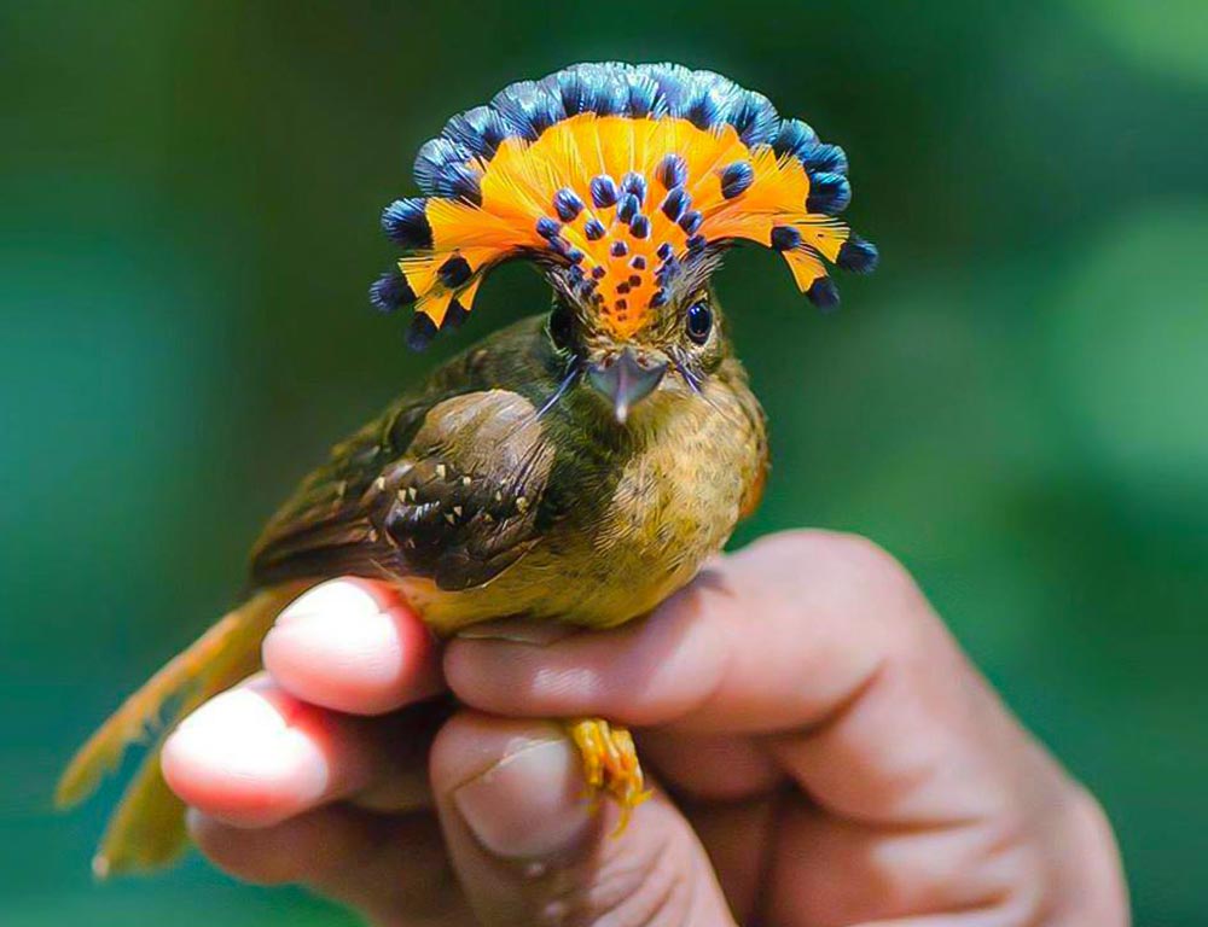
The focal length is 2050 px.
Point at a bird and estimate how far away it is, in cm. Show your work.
Pixel: (539, 400)
Endpoints: (134, 870), (768, 104)
Size in pixels = √((768 − 134)² + (870 − 104)²) = 994 px
Real size ≈ 11.5 cm
Distance = focal length × real size ÷ size in pixels = 2050 × 11.5 ÷ 994 = 23.7 cm
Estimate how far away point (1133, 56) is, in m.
0.316
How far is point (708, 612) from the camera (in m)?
0.252
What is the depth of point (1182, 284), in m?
0.327
